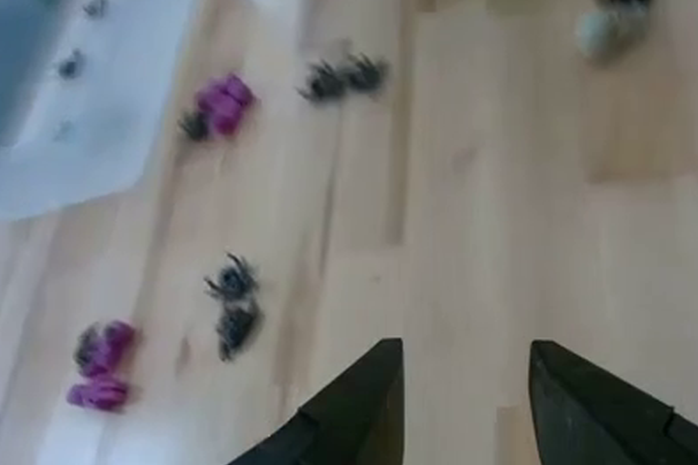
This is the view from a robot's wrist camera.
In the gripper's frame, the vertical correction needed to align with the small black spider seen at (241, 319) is 7.1 centimeters down.
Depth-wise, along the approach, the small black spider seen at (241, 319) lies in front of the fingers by 17.0 centimeters.
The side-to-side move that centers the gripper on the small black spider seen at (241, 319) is 10.1 centimeters left.
